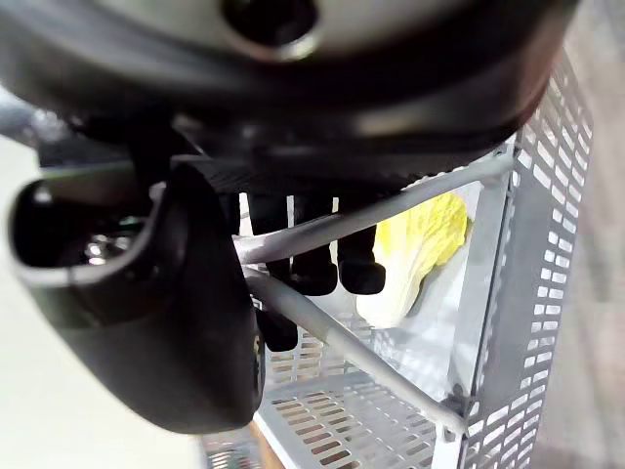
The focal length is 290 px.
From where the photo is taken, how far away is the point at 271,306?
0.098 meters

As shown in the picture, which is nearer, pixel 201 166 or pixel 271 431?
pixel 201 166

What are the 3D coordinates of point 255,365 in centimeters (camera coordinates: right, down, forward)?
(-1.7, 3.4, 8.0)

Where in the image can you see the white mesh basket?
[532, 293]

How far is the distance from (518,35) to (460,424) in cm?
16.7

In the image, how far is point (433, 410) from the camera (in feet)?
0.463

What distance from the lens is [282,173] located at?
6.3 centimetres

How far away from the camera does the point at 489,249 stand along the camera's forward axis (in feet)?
0.477

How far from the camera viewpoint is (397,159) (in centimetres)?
6.3

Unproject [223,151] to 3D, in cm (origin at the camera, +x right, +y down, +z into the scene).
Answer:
(-1.7, -1.6, 5.3)

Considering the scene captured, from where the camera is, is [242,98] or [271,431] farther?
[271,431]

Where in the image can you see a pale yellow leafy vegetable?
(414, 256)

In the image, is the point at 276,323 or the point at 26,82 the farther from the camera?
the point at 276,323

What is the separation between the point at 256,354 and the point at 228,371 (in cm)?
1.5

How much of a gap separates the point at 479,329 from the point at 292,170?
0.134 meters

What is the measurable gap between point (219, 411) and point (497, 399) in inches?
6.40

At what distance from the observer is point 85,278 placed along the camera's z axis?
0.136 feet

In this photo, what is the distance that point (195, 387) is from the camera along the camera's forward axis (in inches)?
2.44

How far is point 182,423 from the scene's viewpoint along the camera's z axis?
0.070 m
